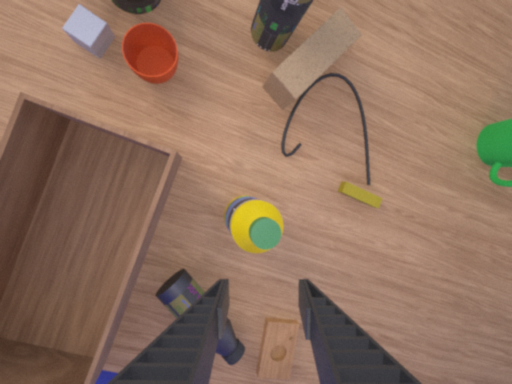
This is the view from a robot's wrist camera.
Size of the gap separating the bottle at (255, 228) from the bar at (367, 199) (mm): 115
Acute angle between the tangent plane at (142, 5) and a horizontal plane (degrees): 88
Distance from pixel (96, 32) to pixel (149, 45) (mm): 59
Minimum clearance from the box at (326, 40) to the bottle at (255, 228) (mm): 129
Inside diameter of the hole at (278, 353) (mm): 24
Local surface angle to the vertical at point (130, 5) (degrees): 2
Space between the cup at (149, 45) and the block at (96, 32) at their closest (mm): 27
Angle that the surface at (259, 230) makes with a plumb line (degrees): 90
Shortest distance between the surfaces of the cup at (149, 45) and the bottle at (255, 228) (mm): 170
